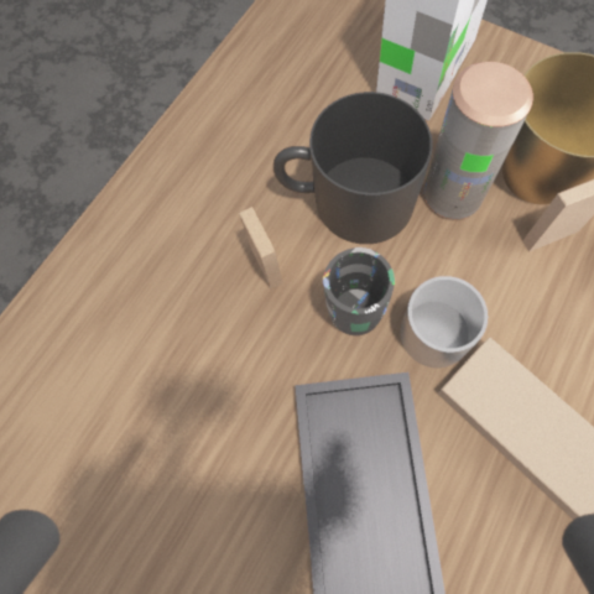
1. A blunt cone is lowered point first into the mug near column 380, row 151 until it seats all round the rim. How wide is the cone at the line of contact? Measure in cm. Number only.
8.8
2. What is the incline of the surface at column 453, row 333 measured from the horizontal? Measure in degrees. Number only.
0
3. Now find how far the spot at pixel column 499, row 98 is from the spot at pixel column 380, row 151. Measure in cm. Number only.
14.3
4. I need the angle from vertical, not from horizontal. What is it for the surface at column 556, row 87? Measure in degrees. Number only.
7
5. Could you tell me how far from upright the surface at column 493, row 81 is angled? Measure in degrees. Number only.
90
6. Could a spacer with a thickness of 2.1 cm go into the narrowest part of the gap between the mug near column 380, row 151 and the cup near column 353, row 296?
Yes
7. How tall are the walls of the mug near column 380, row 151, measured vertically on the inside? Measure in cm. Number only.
8.2
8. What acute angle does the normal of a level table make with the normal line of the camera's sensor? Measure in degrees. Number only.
21
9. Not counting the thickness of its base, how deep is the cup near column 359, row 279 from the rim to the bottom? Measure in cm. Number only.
6.7
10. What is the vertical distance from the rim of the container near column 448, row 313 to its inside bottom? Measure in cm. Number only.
4.8
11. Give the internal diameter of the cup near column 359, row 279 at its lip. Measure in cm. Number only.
4.3
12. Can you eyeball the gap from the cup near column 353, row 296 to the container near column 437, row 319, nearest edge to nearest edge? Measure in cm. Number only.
1.4
